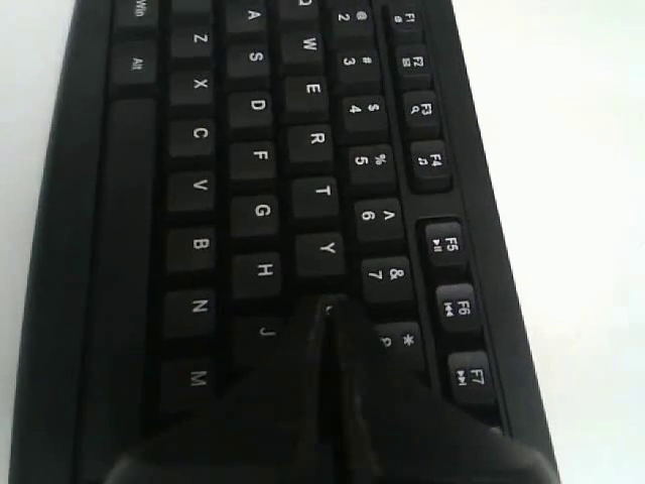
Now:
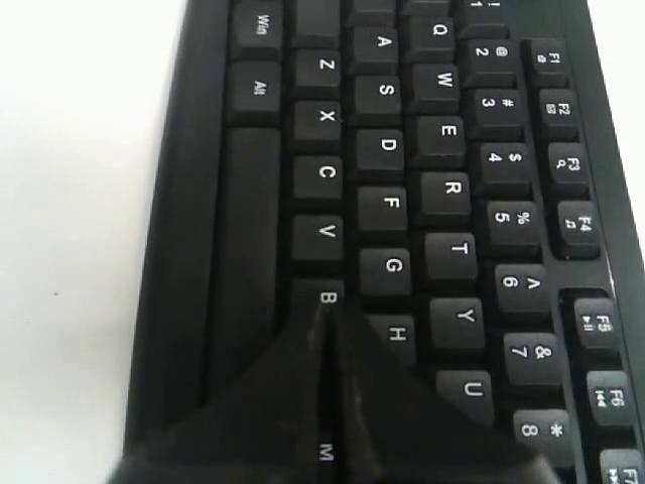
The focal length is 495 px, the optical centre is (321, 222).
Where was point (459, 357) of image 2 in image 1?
[321, 285]
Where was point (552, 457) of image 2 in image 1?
[405, 363]
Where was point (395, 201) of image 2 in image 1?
[264, 153]
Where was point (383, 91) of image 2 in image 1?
[253, 58]
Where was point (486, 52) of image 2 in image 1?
[347, 18]
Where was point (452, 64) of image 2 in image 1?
[316, 30]
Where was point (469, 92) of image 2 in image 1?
[332, 53]
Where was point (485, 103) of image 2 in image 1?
[346, 62]
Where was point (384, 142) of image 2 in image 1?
[254, 103]
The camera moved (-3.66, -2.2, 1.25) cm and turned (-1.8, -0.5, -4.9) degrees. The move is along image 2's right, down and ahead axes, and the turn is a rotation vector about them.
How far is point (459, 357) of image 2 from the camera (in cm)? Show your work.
In image 1: (321, 285)
Lens distortion: small
With the camera's turn undone = (321, 285) rotated by (1.8, 0.5, 4.9) degrees = (321, 269)
Parallax in x = 321 − 459 = -138 px
Pixels from centre = 321 − 321 = 0 px
Depth = (focal length × move right − pixels from centre × move ahead) / parallax = (495 × (-3.66) − 0 × 1.25) / (-138) = (-1811.7 − 0) / (-138) = -1811.7 / (-138) = 13.1 cm
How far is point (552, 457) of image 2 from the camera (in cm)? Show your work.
In image 1: (405, 363)
Lens distortion: small
With the camera's turn undone = (405, 363) rotated by (1.8, 0.5, 4.9) degrees = (397, 353)
Parallax in x = 397 − 552 = -155 px
Pixels from centre = 397 − 321 = 76 px
Depth = (focal length × move right − pixels from centre × move ahead) / parallax = (495 × (-3.66) − 76 × 1.25) / (-155) = (-1811.7 − 95) / (-155) = -1906.7 / (-155) = 12.3 cm
